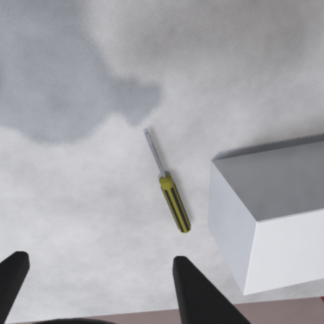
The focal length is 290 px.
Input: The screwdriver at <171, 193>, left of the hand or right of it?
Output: right
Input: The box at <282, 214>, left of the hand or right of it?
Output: right
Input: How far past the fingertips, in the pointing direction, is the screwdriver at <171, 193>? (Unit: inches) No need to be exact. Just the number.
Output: 4
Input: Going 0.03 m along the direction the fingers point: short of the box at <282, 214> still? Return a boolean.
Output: true
